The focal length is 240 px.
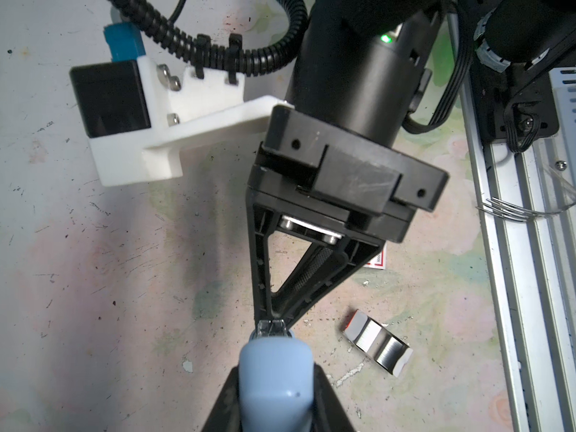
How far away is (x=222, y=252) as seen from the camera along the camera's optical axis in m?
0.251

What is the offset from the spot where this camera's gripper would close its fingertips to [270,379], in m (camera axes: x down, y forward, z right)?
(-0.012, -0.020, 0.001)

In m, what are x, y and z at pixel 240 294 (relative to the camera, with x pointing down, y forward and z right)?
(0.076, 0.242, -0.050)

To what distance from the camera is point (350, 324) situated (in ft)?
0.743

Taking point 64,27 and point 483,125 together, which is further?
point 64,27

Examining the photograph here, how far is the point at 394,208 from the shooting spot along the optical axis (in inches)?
4.01

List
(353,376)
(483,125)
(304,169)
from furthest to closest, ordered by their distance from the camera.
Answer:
(483,125), (353,376), (304,169)

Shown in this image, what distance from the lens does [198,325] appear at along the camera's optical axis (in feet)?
0.774

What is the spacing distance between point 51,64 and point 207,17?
0.654 feet

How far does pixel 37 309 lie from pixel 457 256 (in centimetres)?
44.5

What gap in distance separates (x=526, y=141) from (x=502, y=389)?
22.4cm

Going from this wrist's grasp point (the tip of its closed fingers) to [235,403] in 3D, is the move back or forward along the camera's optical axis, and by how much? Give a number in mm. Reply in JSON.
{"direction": "back", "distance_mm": 21}

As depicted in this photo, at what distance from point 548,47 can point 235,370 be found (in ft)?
1.182

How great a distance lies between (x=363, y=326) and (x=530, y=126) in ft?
0.809

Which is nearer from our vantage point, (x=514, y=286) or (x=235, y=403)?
(x=235, y=403)

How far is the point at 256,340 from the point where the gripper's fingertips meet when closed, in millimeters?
24

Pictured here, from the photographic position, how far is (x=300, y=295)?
0.132 m

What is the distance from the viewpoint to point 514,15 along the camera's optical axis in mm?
248

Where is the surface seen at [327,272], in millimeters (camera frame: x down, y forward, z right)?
(28, 124, 20)

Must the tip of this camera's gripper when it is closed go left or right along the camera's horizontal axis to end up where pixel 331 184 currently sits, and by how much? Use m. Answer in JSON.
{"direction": "right", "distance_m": 0.021}

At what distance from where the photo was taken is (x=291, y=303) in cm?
13.5

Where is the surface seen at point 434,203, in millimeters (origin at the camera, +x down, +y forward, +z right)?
(-4, 97, 56)

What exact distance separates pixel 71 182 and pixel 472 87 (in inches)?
18.09

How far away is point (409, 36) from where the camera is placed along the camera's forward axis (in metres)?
0.099

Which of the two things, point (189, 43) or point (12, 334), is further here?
point (12, 334)

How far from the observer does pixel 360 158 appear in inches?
3.49

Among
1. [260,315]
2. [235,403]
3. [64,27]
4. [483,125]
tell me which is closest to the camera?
[235,403]
